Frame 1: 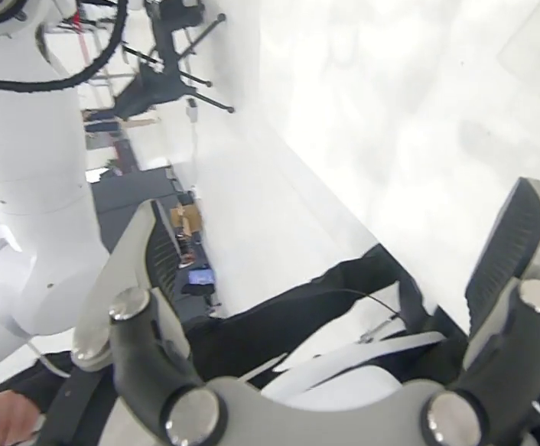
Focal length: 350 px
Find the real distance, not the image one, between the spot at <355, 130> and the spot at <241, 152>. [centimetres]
approximately 238.1cm
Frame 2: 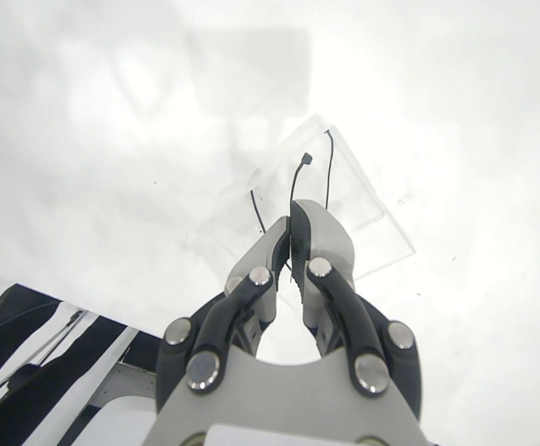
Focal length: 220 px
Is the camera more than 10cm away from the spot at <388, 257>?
yes
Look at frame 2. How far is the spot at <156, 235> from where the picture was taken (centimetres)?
approximately 19.0cm
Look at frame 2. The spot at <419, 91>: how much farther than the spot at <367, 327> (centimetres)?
approximately 4.9cm
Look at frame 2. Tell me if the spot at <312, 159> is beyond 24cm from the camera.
no
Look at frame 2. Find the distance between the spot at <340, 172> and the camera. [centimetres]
approximately 14.5cm
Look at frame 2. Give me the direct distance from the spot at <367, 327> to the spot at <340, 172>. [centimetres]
approximately 10.4cm
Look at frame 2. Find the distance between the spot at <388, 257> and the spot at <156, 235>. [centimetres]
approximately 19.3cm
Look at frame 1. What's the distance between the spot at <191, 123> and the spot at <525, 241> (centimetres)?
approximately 388.4cm
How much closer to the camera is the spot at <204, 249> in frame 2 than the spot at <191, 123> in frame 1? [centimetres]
350.8cm
